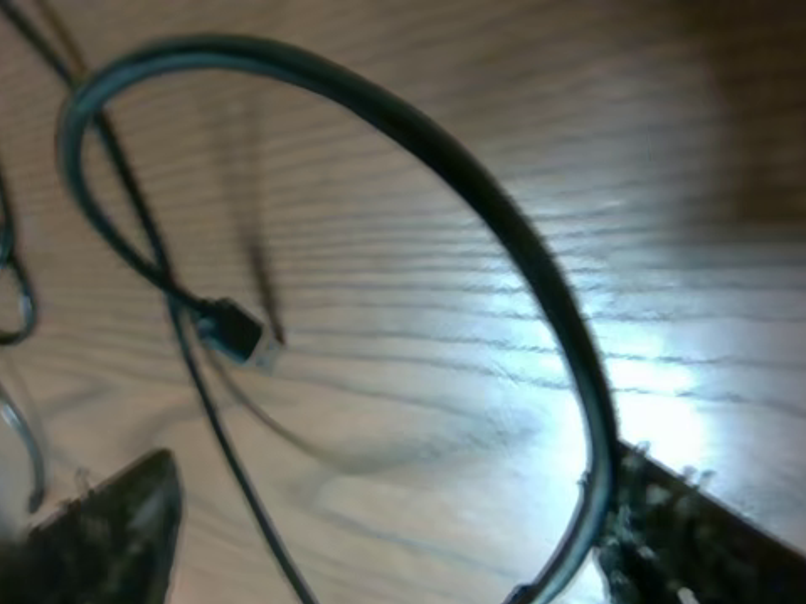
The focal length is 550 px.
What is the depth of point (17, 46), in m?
0.186
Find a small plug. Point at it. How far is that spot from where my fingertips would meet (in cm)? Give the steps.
Where the fingertips would meet: pixel (370, 501), depth ≈ 9.5 cm
Small plug: pixel (233, 333), depth ≈ 17.7 cm
Ahead = object depth − fingertip depth = 17.7 − 9.5 = 8.2 cm
Right of the fingertips ≈ -4.5 cm
Down from the fingertips ≈ -2.4 cm
Total distance = √(ahead² + right² + down²) = √(8.2² + (-4.5)² + (-2.4)²) = 9.7 cm
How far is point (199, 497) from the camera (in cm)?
25.6
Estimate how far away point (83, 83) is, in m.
0.178
